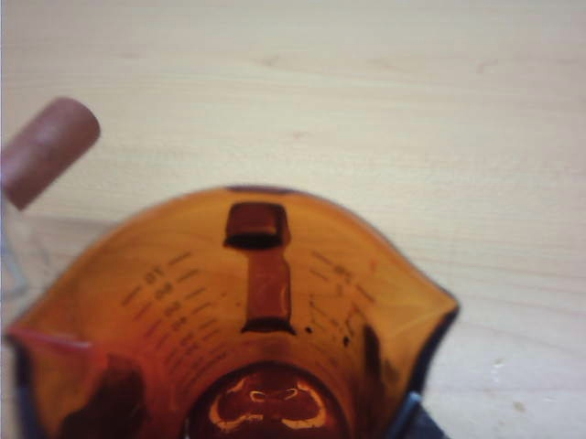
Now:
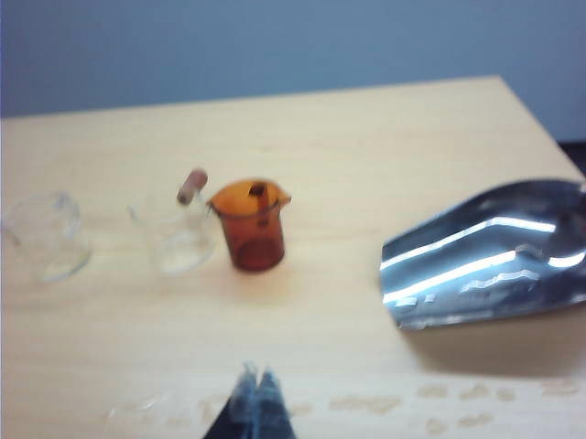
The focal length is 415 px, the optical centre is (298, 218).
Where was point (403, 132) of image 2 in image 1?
[570, 56]
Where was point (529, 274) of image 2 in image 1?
out of view
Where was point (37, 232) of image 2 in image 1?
out of view
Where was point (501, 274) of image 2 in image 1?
out of view
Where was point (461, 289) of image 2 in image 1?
out of view
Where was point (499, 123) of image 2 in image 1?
out of view
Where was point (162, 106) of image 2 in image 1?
out of view
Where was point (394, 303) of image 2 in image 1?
out of view
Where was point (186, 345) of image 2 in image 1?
out of view
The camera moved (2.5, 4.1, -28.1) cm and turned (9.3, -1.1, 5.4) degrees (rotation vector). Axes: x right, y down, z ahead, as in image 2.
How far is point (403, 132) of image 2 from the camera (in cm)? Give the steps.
Same point in image 1: (570, 56)
Lens distortion: small
Corrected for the turn = (570, 56) rotated by (-9.3, 1.1, -5.4) degrees = (554, 104)
Parallax in x = 554 − 403 = 151 px
Pixels from centre = 554 − 298 = 256 px
Depth = (focal length × move right − pixels from centre × move ahead) / parallax = (415 × 2.5 − 256 × (-28.1)) / 151 = (1037.5 − (-7193.6)) / 151 = 8231.1 / 151 = 54.5 cm
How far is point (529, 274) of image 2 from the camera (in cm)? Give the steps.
Same point in image 1: out of view, so can't triangulate
Depth ≈ 29.8 cm
